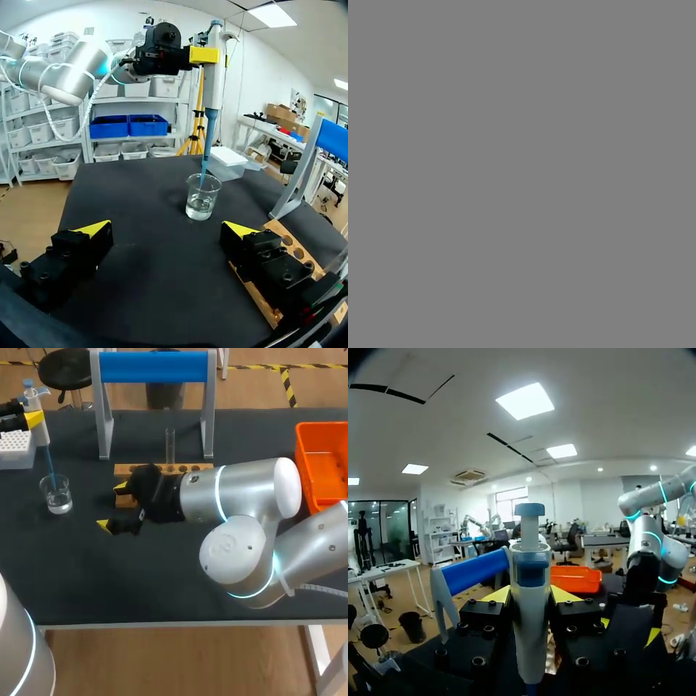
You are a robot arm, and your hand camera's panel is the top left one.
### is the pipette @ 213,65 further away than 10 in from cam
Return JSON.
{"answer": false}

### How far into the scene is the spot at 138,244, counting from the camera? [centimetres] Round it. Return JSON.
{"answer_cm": 25}

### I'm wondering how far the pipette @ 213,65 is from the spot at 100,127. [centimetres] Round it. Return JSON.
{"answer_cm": 151}

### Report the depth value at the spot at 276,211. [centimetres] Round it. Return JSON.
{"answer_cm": 30}

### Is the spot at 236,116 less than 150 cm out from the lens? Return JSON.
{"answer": false}

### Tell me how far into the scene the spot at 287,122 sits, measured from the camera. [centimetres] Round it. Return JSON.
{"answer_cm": 235}

